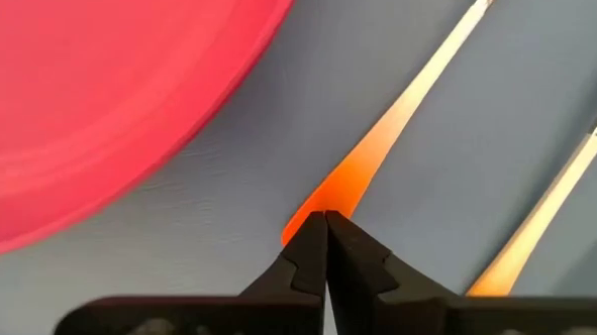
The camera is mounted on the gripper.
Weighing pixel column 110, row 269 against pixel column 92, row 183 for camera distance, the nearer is pixel column 92, row 183.
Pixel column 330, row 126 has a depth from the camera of 11.3 cm.
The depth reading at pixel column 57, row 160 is 10.8 cm.
